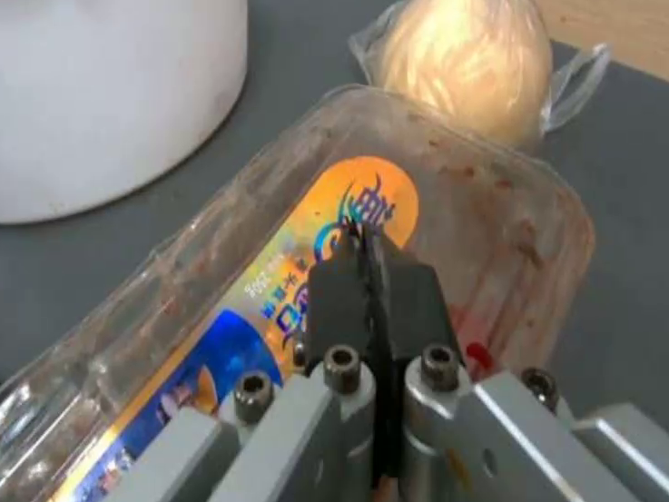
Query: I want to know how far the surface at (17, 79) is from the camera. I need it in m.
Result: 0.163 metres.
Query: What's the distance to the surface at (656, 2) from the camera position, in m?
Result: 0.310 metres.
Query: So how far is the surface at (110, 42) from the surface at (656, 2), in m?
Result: 0.346 metres.
